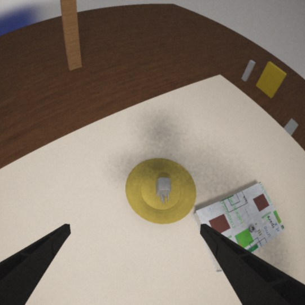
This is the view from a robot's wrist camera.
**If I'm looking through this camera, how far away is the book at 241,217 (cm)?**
Around 35.0 centimeters.

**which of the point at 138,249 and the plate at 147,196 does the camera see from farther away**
The plate at 147,196.

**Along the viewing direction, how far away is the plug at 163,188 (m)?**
Around 0.347 meters.

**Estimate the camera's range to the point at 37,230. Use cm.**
Around 29.9 centimeters.

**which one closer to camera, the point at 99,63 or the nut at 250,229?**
The nut at 250,229.

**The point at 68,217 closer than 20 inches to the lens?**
Yes.

